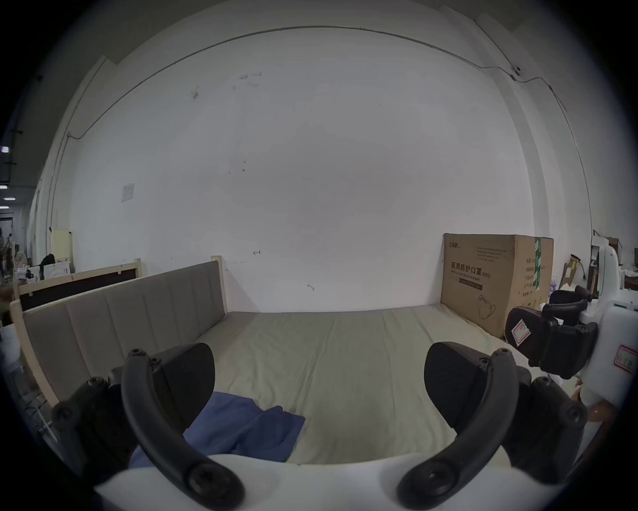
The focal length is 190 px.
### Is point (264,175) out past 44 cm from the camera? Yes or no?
yes

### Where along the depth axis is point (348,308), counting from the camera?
roughly 116.9 cm

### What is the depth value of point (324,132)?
roughly 105.7 cm

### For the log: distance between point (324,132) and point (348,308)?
roughly 114.8 cm

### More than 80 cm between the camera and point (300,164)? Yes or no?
yes

